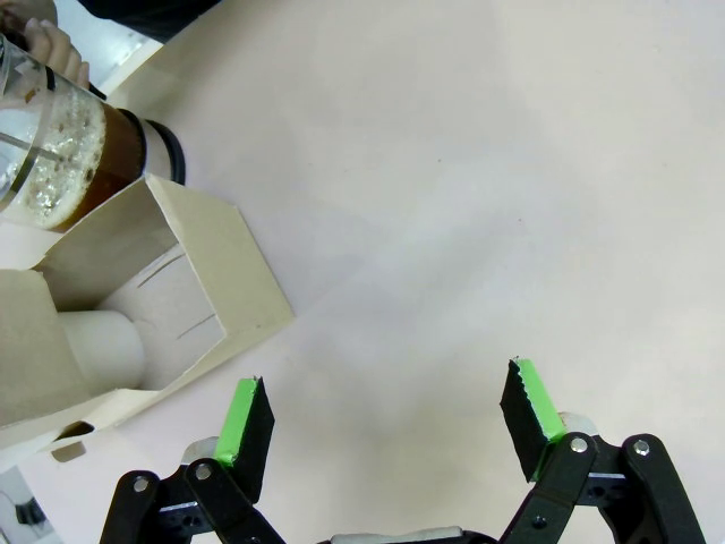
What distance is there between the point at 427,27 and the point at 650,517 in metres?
0.288

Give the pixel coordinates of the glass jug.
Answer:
(58, 153)

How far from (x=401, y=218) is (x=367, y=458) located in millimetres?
146

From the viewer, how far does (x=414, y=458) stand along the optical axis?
23.0 cm

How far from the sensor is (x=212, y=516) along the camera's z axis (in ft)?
0.248

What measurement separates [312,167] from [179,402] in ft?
0.588

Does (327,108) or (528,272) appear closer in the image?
(528,272)

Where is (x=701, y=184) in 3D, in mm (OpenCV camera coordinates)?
(236, -65, 211)

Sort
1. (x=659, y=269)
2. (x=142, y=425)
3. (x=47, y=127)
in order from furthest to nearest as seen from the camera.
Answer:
(x=142, y=425) > (x=659, y=269) > (x=47, y=127)

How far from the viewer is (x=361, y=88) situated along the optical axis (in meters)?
0.246

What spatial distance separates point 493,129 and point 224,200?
0.577 feet

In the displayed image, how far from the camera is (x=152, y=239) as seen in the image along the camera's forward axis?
0.228m

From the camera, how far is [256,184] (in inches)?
9.91

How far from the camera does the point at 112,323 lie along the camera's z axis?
9.44 inches

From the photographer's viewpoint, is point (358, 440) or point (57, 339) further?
point (358, 440)

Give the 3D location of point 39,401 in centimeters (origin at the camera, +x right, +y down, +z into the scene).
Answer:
(-13.3, 5.1, 12.7)

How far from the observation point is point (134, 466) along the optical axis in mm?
255

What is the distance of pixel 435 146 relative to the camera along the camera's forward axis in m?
0.238

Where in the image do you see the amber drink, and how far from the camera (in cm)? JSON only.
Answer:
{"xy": [112, 171], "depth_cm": 19.3}
